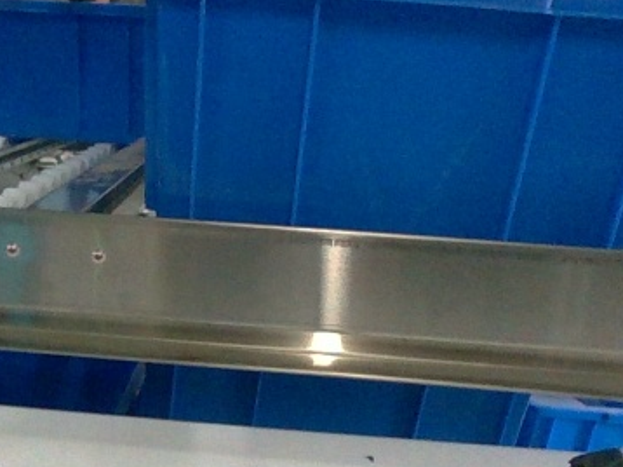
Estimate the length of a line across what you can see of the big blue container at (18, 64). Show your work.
Actual size ≈ 16.4 cm
Opposite edges: (15, 136), (22, 0)
Size in the image = √((22 − 15)² + (136 − 0)²) = 136 px
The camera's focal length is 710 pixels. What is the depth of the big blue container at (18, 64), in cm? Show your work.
Distance = focal length × actual size / size in the image = 710 × 16.4 / 136 = 85.6 cm
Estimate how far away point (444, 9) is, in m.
0.393
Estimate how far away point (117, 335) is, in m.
0.464
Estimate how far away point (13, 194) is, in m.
0.599
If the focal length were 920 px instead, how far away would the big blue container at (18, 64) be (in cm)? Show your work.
Distance = focal length × actual size / size in the image = 920 × 16.4 / 136 = 110.9 cm
